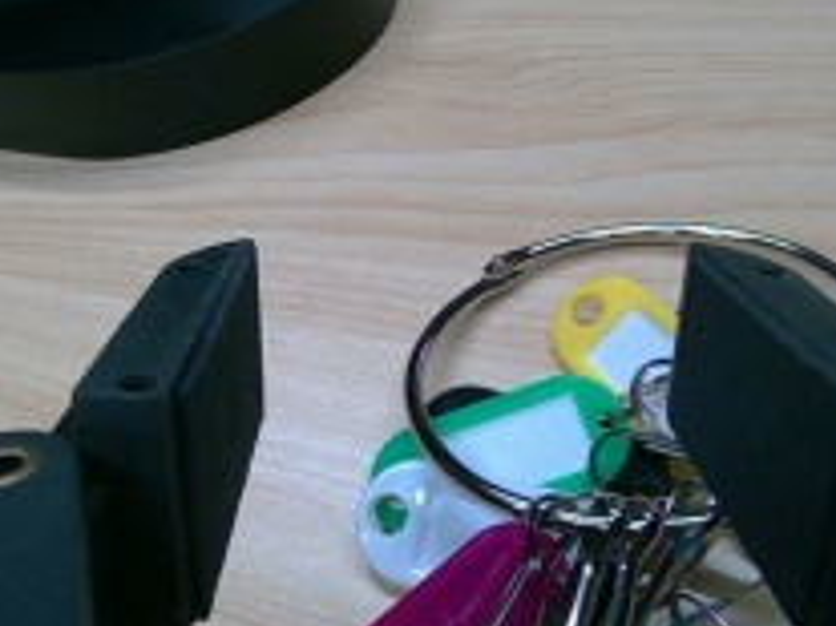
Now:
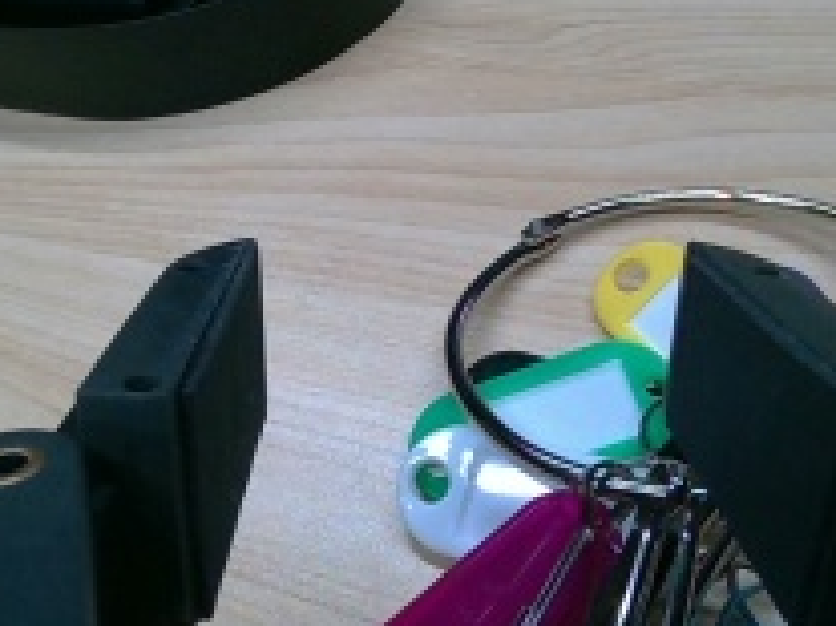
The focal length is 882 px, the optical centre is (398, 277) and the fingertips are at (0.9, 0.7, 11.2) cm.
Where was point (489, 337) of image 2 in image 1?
[451, 371]
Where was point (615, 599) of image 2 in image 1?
out of view
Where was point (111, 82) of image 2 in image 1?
[95, 122]
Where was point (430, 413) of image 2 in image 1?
[390, 447]
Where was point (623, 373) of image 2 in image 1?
[576, 406]
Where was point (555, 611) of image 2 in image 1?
out of view
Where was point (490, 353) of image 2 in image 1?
[451, 387]
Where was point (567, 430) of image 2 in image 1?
[519, 462]
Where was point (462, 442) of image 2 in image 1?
[417, 475]
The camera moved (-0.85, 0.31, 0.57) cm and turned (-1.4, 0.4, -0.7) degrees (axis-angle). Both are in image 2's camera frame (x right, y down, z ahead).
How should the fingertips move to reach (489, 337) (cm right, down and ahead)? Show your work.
Same point in image 1: (451, 371)
Lens distortion: small
Without the rotation = (451, 371) rotated by (1.4, -0.4, 0.7) degrees = (444, 350)
Parallax in x = 444 - 489 = -45 px
Pixels from centre = 444 - 398 = 46 px
Depth = (focal length × move right - pixels from centre × move ahead) / parallax = (882 × (-0.85) - 46 × 0.57) / (-45) = (-749.7 - 26.22) / (-45) = -775.92 / (-45) = 17.2 cm
Right of the camera = (x - centre x) × depth / focal length = (489 - 398) × 17.2 / 882 = 1.8 cm
Down from the camera = (y - centre y) × depth / focal length = (337 - 277) × 17.2 / 882 = 1.2 cm
From the fingertips = (right, down, depth) - fingertips = (1.8, 1.2, 17.2) - (0.9, 0.7, 11.2) = (0.9, 0.5, 6.0) cm
If I closed now, would that point be between the fingertips? no
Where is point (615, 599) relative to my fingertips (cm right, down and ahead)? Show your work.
Same point in image 1: out of view, so can't triangulate
Depth by eye ≈ 12.1 cm
Right of the camera = (x - centre x) × depth / focal length = (615 - 398) × 12.1 / 882 = 3.0 cm
Down from the camera = (y - centre y) × depth / focal length = (599 - 277) × 12.1 / 882 = 4.4 cm
From the fingertips = (right, down, depth) - fingertips = (3.0, 4.4, 12.1) - (0.9, 0.7, 11.2) = (2.1, 3.7, 0.9) cm
If I closed now, would that point be between the fingertips? no
